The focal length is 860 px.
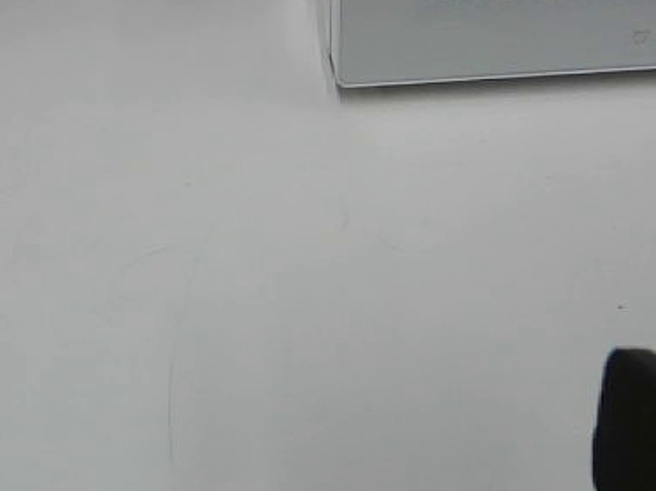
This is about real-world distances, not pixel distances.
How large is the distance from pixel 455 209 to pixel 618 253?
0.085 metres

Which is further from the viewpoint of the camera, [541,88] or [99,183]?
[541,88]

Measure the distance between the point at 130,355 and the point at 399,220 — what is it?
16.2 centimetres

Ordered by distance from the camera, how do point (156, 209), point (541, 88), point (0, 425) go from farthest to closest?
1. point (541, 88)
2. point (156, 209)
3. point (0, 425)

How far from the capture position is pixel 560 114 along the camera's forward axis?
1.742ft

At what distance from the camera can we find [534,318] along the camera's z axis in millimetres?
435

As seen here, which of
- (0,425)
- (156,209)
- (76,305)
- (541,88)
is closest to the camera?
(0,425)

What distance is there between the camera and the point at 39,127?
1.733 ft

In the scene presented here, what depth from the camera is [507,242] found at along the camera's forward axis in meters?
0.466

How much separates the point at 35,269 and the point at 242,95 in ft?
0.574

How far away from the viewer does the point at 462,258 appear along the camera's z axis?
46.0 cm

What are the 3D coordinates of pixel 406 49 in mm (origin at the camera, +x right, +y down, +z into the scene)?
(45, -114, 510)

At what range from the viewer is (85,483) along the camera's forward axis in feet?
1.233

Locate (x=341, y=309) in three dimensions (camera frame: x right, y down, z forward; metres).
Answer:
(0.006, 0.032, 0.437)

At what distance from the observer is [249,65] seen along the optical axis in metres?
0.566

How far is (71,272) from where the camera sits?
0.452m

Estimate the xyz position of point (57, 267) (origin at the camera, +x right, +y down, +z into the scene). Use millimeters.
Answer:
(-145, 12, 454)

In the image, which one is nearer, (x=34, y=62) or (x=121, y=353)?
(x=121, y=353)

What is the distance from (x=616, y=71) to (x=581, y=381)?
0.751 ft

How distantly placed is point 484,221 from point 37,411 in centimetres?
25.0

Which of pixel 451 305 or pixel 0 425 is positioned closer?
pixel 0 425

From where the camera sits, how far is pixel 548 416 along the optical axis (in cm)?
40.0

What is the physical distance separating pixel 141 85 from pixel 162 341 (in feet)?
0.668
